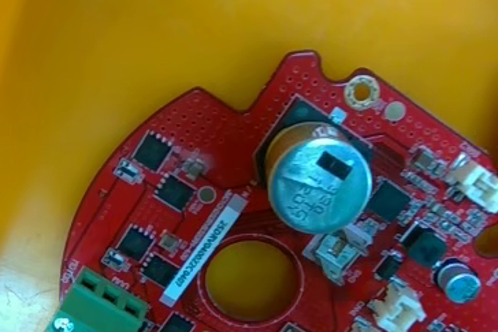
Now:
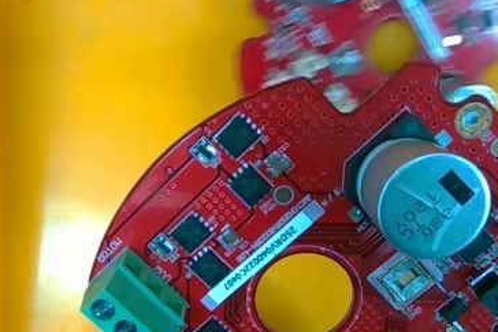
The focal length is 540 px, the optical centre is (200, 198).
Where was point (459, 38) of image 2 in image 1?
out of view
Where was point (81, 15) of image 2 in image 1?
out of view
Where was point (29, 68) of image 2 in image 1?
[90, 22]
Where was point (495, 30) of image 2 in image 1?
out of view
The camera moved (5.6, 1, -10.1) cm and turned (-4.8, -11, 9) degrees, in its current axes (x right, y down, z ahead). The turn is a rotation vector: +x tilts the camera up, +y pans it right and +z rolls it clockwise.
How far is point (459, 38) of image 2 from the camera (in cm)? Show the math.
Match in image 1: out of view, so can't triangulate
Estimated depth ~ 18.1 cm
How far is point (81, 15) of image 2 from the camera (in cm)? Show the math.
Match in image 1: out of view, so can't triangulate
Estimated depth ~ 18.6 cm
